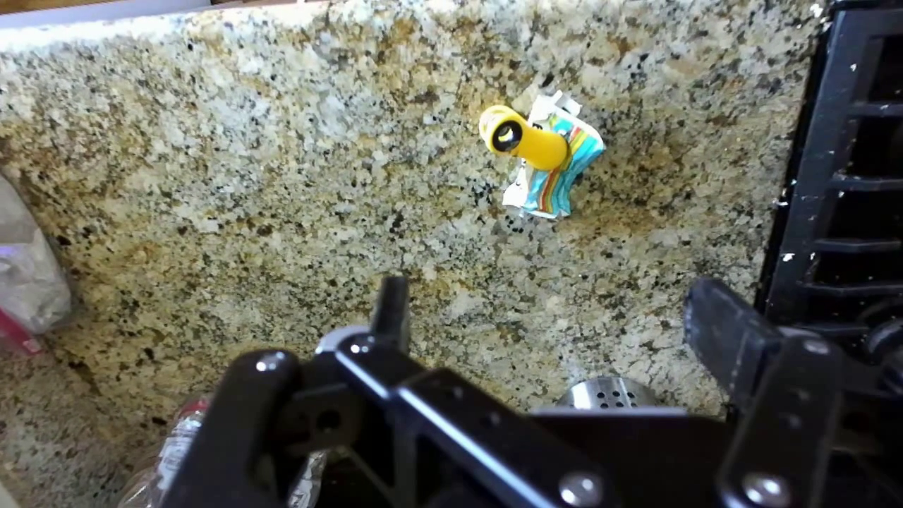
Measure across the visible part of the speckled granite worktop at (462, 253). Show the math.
True span ≈ 66.7 cm
Opposite edges: (57, 253), (762, 253)
Span in the image = 762 - 57 = 705 px
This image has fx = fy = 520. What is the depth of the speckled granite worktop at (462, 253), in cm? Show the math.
Depth = focal length · true span / span in the image = 520 · 66.7 / 705 = 49.2 cm
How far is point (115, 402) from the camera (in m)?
0.595
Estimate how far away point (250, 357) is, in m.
0.107
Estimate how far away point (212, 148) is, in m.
0.446
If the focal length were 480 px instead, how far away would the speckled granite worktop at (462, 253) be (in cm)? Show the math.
Depth = focal length · true span / span in the image = 480 · 66.7 / 705 = 45.4 cm
